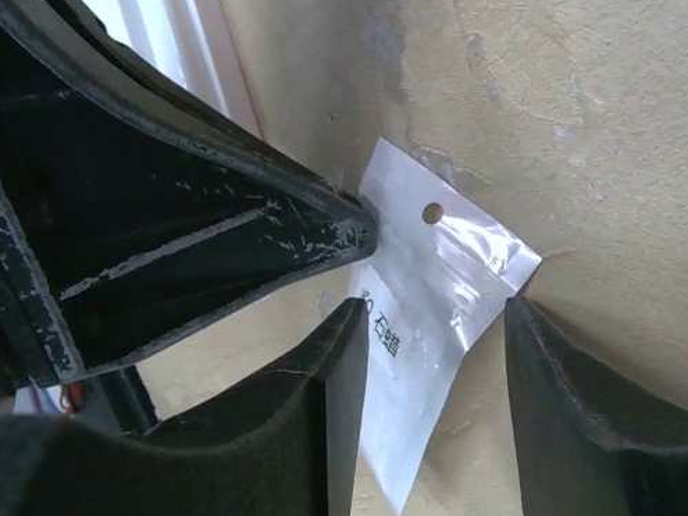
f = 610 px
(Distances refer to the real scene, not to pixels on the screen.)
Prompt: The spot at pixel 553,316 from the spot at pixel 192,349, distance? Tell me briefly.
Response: Estimated: 19.4 cm.

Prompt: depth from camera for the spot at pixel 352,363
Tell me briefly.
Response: Somewhere near 12.2 cm.

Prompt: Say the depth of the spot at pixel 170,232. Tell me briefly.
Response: Approximately 14.1 cm.

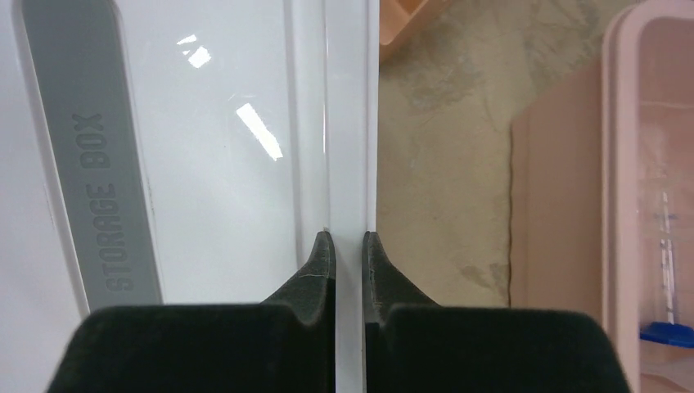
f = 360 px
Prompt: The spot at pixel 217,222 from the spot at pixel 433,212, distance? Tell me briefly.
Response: Estimated: 21.8 cm.

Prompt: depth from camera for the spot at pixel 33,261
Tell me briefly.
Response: Somewhere near 15.0 cm.

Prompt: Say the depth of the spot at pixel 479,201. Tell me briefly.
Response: Approximately 33.0 cm.

